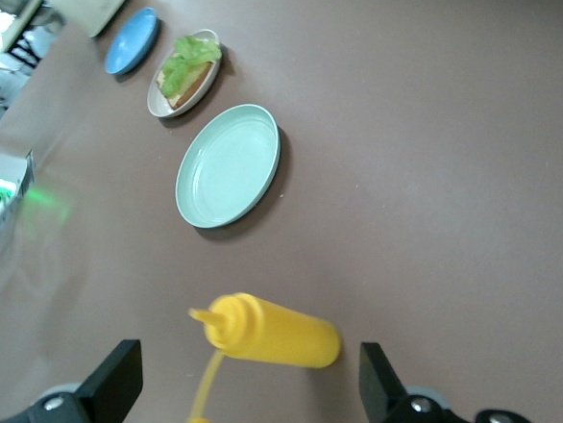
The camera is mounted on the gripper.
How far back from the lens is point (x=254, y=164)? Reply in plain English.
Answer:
Looks like 20.9 inches.
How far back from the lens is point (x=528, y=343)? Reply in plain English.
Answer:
Looks like 11.2 inches.
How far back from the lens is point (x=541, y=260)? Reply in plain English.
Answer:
Looks like 11.8 inches.
